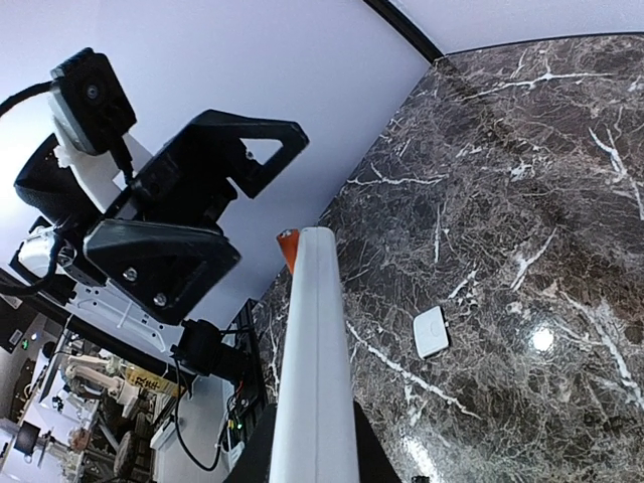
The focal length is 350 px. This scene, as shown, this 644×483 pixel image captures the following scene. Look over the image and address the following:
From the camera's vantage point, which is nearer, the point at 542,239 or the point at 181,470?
the point at 542,239

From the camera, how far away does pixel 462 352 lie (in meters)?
0.28

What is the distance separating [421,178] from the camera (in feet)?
1.59

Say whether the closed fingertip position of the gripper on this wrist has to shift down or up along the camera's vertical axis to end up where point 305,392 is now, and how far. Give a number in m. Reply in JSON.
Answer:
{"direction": "up", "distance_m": 0.020}

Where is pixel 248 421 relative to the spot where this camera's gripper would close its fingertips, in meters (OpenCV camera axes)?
(-0.106, 0.239, 0.412)

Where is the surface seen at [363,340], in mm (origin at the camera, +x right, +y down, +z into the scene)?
(62, 119, 403)

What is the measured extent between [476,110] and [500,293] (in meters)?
0.30

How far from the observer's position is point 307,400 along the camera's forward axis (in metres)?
0.07

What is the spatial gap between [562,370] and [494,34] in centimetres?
57.7

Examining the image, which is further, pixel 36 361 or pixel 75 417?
pixel 36 361

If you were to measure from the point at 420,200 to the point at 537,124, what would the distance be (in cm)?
19.1

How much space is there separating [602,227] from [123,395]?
154.7 centimetres

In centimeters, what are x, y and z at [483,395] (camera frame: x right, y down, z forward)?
(14.1, 12.6, 24.1)

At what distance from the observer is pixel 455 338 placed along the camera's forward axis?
0.30 metres

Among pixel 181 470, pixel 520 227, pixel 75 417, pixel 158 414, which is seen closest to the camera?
pixel 520 227

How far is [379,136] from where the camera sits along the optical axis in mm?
685

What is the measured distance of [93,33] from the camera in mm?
512

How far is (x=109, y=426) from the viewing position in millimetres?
2617

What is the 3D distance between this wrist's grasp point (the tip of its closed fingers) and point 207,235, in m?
0.07

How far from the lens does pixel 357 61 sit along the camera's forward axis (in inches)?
26.34

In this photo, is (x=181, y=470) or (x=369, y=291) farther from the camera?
(x=181, y=470)

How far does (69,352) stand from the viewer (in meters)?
0.86

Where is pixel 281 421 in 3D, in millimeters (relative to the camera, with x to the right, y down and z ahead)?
(-6, 37, 64)

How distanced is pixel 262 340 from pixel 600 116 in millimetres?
630

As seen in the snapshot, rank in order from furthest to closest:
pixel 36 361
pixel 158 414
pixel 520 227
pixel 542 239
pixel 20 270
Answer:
pixel 36 361, pixel 158 414, pixel 20 270, pixel 520 227, pixel 542 239

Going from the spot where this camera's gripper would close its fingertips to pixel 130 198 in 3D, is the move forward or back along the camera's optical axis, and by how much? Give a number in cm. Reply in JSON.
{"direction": "forward", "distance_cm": 8.8}

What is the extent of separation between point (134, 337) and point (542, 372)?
0.82 meters
